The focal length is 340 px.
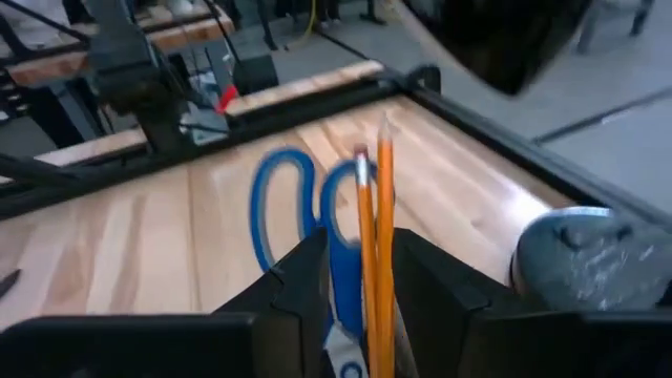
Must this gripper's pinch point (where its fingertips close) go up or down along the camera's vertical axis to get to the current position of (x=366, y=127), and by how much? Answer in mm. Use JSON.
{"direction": "up", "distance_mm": 101}

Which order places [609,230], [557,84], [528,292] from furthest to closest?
1. [557,84]
2. [609,230]
3. [528,292]

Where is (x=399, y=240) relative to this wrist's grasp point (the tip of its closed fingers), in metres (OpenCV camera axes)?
(0.008, -0.003, -0.012)

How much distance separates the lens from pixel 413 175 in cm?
38.7

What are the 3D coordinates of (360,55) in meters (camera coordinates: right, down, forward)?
(0.248, -1.197, 3.128)

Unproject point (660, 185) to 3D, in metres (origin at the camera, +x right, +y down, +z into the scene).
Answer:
(1.397, 0.000, 1.440)

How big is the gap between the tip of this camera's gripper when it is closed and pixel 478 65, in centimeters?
11.6

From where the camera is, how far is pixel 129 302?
30.2 cm

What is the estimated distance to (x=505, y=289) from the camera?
68 mm

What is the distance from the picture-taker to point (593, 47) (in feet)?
8.772

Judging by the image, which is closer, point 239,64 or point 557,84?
point 239,64

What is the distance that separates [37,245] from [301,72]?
109.63 inches

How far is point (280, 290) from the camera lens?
2.60 inches

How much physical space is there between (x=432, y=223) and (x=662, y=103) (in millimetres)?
2447

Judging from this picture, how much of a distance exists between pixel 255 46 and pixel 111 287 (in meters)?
3.584

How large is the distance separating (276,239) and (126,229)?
0.185 metres

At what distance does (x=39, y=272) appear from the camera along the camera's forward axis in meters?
0.350

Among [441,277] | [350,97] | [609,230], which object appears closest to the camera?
[441,277]

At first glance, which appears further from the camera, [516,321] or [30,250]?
[30,250]

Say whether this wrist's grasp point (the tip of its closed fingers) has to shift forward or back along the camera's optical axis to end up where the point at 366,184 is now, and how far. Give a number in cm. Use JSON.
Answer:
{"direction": "forward", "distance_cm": 5.3}

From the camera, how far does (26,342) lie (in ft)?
0.108

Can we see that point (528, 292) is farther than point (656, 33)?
No

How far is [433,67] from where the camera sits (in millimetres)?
546

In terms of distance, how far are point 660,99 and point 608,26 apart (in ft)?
4.809

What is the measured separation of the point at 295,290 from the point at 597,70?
3.060m

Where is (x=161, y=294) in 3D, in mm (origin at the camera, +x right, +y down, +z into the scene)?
(-155, 98, 305)

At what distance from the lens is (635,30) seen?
8.998 feet
